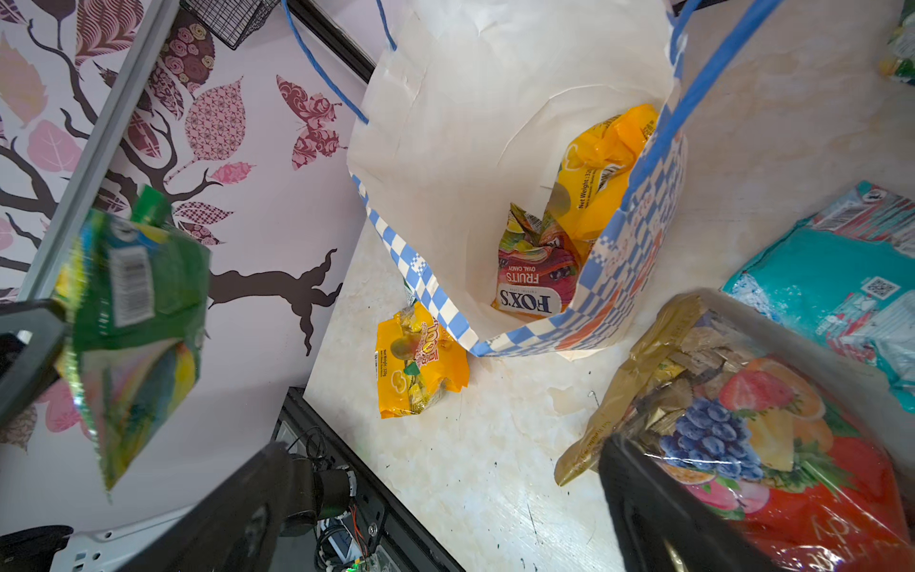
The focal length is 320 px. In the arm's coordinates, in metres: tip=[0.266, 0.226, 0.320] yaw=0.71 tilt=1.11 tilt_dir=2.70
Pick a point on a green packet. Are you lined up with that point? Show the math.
Green packet: pixel (134, 296)
Going straight down, the gripper lands at: (653, 460)
Offset right in the picture ≈ -0.153 m
Offset up in the picture ≈ 0.066 m
Picture right, in the arm's axes = (cos(yaw), sin(yaw)) = (cos(0.71), sin(0.71)) = (0.758, 0.652)
Picture up, in the arm's axes = (-sin(yaw), cos(yaw)) = (-0.652, 0.758)
Move = offset right × picture right + offset up × picture up = -0.153 × (0.758, 0.652) + 0.066 × (-0.652, 0.758) = (-0.159, -0.050) m
New position = tip + move = (0.266, 0.226) + (-0.159, -0.050) = (0.107, 0.176) m
Distance to move = √((-0.159)² + (-0.050)²) = 0.167 m
Lined up (within 0.02 m)? 0.167 ≥ 0.02, so no
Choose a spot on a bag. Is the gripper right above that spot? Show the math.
Bag: pixel (471, 98)
Going straight down, the gripper lands at: (653, 460)
Offset right in the picture ≈ -0.066 m
Offset up in the picture ≈ 0.352 m
Picture right, in the arm's axes = (cos(yaw), sin(yaw)) = (cos(0.71), sin(0.71)) = (0.758, 0.652)
Picture up, in the arm's axes = (-sin(yaw), cos(yaw)) = (-0.652, 0.758)
Move = offset right × picture right + offset up × picture up = -0.066 × (0.758, 0.652) + 0.352 × (-0.652, 0.758) = (-0.280, 0.224) m
New position = tip + move = (0.266, 0.226) + (-0.280, 0.224) = (-0.014, 0.450) m
Distance to move = √((-0.280)² + 0.224²) = 0.359 m
Lined up (within 0.02 m)? 0.359 ≥ 0.02, so no
